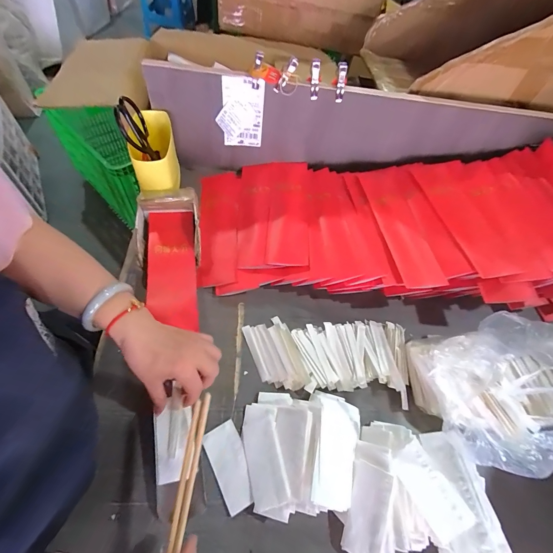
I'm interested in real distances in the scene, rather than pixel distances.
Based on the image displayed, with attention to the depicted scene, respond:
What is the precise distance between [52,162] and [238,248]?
155.7 cm

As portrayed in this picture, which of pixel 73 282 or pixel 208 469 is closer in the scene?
pixel 73 282

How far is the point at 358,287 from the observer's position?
1.613ft

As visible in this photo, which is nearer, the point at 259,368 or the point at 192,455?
the point at 192,455

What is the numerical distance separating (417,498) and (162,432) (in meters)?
0.319

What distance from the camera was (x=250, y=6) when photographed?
0.956 m

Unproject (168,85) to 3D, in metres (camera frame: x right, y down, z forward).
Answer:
(-0.199, -0.351, 0.536)

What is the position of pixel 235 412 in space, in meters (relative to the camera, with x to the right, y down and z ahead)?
(-0.058, 0.191, 0.407)

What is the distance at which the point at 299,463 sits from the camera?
354mm

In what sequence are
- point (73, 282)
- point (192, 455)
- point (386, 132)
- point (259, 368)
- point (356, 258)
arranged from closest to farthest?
point (192, 455) → point (73, 282) → point (259, 368) → point (356, 258) → point (386, 132)

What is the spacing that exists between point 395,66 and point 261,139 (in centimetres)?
52.2

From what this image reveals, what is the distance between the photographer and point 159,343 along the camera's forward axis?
33.9 cm

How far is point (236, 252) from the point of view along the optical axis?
0.533 meters

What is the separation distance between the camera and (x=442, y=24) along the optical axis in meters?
0.786

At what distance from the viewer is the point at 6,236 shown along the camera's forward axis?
287mm

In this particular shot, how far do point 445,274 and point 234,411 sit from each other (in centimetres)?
39.2

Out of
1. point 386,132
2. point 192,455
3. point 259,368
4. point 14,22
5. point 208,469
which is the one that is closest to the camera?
point 192,455

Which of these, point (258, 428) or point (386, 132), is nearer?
point (258, 428)

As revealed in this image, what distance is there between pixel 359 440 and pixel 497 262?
35.7cm

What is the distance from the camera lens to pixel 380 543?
327 millimetres

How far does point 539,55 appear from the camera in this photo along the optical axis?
0.553m

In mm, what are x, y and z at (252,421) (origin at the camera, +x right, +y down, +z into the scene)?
(-33, 197, 396)

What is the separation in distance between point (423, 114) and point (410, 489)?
62.7 centimetres
